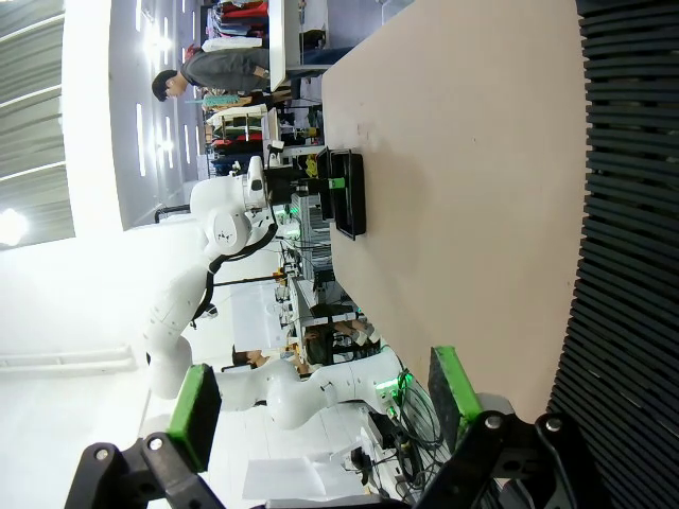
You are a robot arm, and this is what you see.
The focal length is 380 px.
does the point at (27, 399) exceed 30 ft in distance from the camera
(yes/no)
=> No
Estimate depth: the point at (132, 422). Tell me briefly.
=> Its depth is about 11.3 ft.
the point at (492, 202) or the point at (68, 17) nearer to camera
Tell me briefly.
=> The nearer one is the point at (492, 202).
Of the point at (586, 205) and the point at (320, 269), which one is farther from the camera? Tell me briefly.
=> The point at (320, 269) is further.
